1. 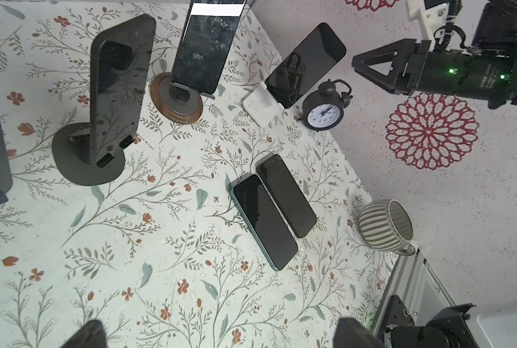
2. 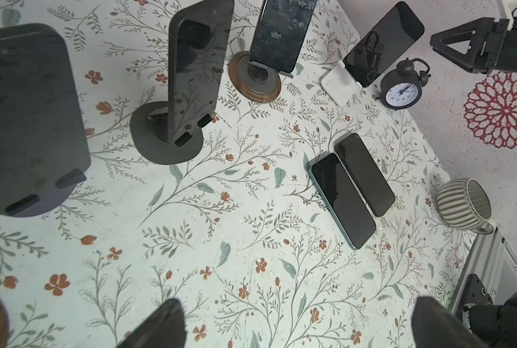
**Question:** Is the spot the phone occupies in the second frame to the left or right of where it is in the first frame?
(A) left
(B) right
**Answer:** (B)

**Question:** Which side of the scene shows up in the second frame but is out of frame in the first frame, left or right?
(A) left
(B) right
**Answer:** (A)

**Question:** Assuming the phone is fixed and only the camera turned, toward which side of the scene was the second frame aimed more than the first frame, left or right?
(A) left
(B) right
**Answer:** (A)

